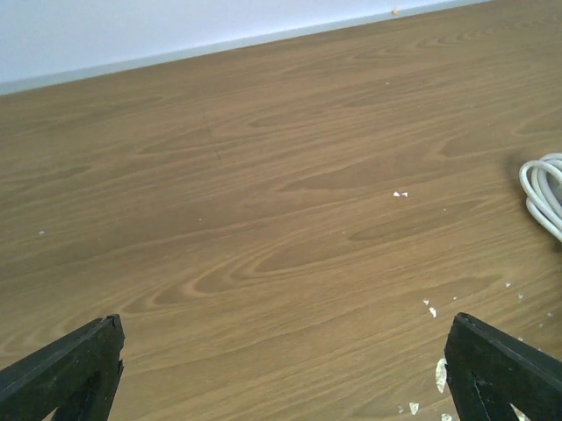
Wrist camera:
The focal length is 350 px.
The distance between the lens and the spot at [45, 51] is 395 mm.
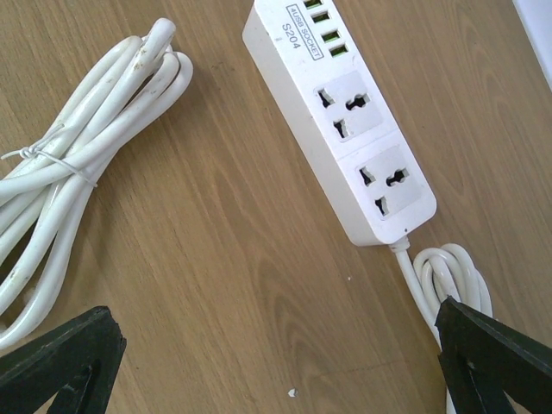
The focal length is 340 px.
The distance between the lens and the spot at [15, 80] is 171 mm.
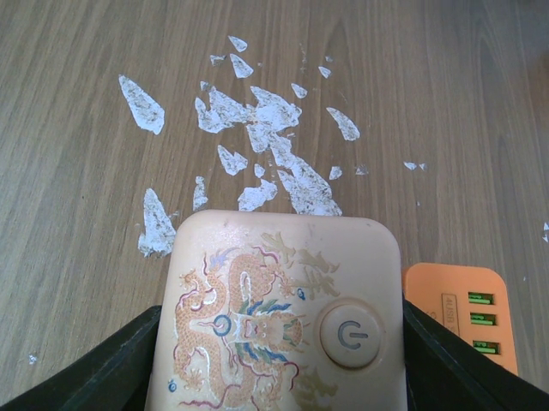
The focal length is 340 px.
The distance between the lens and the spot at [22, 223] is 140 mm.
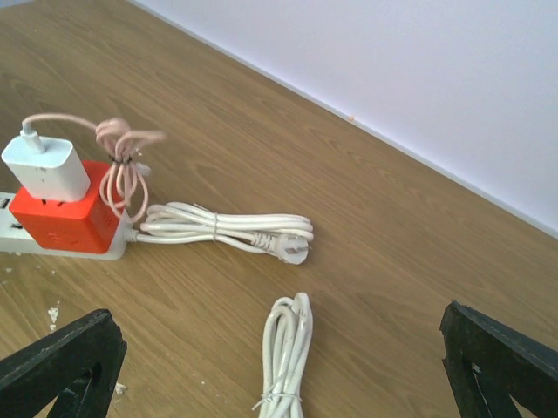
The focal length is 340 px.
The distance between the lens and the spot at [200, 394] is 276 mm.
